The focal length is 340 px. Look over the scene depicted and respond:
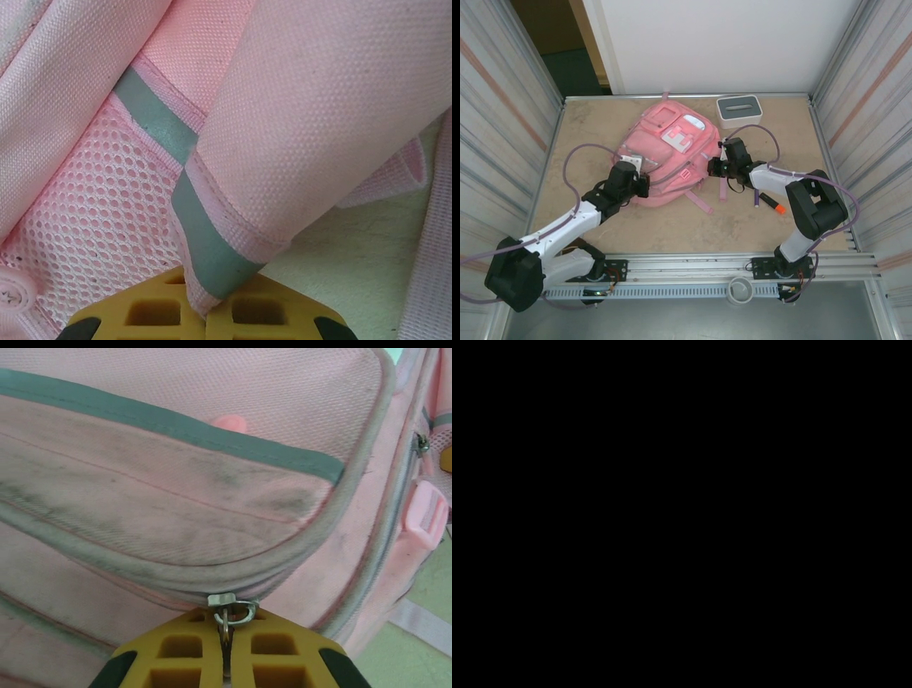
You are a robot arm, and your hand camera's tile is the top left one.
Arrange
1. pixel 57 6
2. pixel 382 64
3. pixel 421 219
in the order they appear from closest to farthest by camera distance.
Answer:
pixel 382 64, pixel 57 6, pixel 421 219

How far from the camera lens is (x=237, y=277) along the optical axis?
6.8cm

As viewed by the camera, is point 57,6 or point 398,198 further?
point 398,198

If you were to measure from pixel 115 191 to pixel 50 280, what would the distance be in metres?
0.04

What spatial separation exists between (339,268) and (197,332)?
0.09 meters

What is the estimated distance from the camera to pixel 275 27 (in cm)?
6.2

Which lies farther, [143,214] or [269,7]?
[143,214]

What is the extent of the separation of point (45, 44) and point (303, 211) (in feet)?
0.25

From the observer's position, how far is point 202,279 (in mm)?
69

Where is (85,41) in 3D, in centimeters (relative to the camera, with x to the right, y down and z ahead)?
(-3.8, -3.5, 8.8)

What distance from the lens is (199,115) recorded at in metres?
0.10

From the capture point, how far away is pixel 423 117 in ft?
0.21

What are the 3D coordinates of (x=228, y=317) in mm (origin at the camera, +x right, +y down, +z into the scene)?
(0, 28, 66)

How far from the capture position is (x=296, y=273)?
0.455ft

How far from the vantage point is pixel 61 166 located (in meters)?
0.11

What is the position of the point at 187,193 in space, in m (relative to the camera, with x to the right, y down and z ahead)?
(-0.008, 0.005, 0.072)

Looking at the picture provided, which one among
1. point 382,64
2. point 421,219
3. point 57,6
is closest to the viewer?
point 382,64

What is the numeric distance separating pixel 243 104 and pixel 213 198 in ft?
0.06

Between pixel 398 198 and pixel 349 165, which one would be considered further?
pixel 398 198

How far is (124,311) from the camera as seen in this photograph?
6.7 centimetres

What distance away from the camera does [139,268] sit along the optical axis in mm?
109

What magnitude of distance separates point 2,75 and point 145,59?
0.04m
